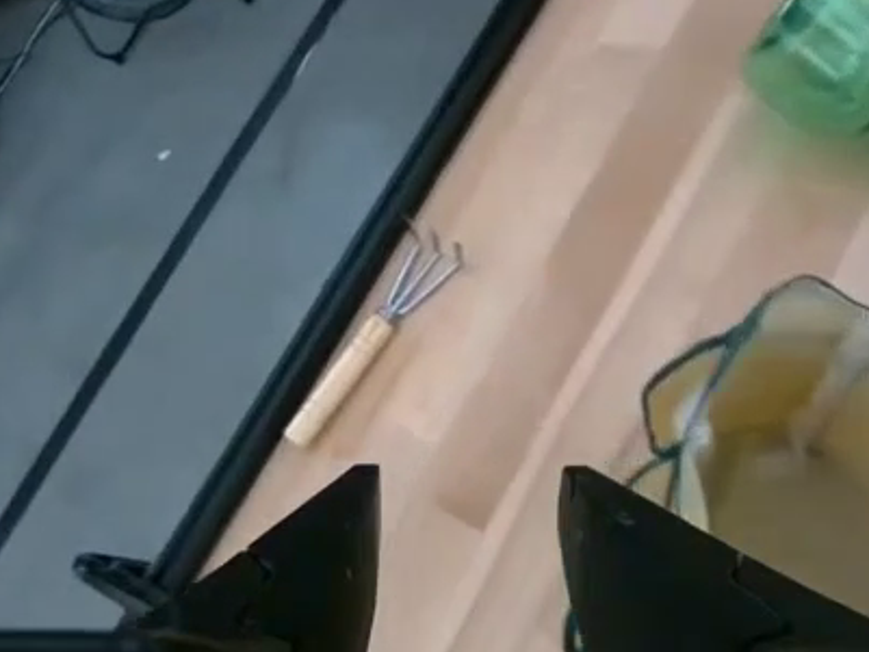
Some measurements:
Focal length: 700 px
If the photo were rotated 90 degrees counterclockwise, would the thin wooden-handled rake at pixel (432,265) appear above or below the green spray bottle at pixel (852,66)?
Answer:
Below.
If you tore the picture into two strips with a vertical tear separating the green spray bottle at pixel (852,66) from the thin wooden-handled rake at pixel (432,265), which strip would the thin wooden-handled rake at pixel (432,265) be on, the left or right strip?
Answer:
Left.
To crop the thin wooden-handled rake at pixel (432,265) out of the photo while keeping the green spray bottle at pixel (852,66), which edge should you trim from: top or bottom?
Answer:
Bottom.
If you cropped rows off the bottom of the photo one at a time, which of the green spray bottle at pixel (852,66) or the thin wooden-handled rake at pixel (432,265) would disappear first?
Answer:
The thin wooden-handled rake.
